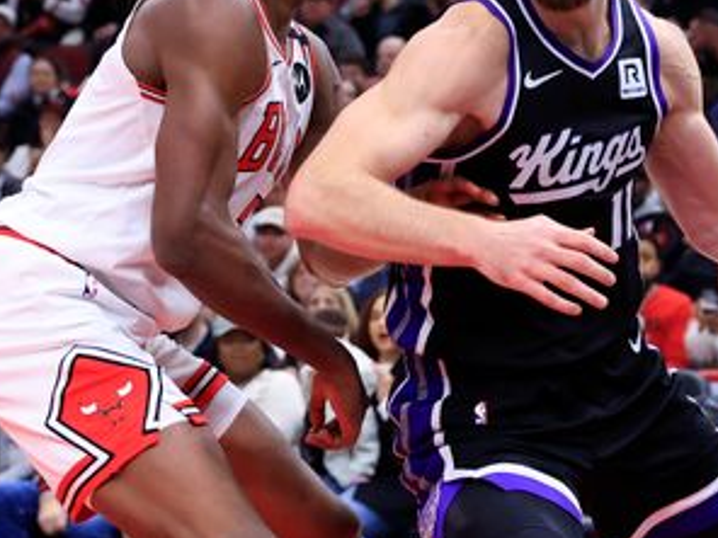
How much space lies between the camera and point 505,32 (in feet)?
13.0

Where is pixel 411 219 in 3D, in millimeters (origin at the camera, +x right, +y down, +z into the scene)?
(74, -70, 3765)

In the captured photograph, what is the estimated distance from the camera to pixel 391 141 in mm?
3870

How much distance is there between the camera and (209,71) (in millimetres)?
4018

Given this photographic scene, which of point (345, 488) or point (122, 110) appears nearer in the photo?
point (122, 110)

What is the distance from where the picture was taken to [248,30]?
4.07 meters

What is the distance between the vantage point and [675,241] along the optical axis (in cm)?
1231

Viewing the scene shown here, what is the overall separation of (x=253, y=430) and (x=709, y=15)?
1011 centimetres

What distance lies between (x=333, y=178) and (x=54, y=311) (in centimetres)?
55

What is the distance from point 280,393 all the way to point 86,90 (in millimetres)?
6241

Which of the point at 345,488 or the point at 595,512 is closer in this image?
the point at 595,512

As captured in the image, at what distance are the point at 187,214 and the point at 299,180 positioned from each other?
177 millimetres

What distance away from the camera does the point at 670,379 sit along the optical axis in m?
4.18

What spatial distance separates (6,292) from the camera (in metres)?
4.16

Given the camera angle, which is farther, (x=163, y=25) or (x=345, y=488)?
(x=345, y=488)

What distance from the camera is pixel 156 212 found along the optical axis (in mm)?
3984

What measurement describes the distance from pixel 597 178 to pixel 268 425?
750mm

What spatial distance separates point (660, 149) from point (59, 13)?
46.9ft

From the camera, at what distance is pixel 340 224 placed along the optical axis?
3.81 m

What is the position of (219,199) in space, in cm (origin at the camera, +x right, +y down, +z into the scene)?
(-21, -10, 400)

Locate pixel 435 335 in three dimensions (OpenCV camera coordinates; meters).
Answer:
(0.12, 0.10, 4.03)
